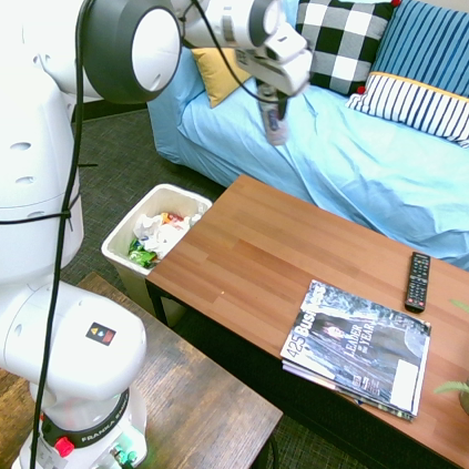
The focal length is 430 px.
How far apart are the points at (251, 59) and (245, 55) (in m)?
0.019
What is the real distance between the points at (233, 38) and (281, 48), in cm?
11.7
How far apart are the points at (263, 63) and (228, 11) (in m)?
0.196
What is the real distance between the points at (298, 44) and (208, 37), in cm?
17.9
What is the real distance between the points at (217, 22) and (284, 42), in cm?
15.2
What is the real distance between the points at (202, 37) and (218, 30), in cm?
3.5
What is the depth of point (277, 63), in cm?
82.4
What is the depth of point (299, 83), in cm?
84.4
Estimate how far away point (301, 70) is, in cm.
83.0
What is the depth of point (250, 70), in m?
0.937
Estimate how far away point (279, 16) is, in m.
0.747
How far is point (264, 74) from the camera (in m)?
0.901
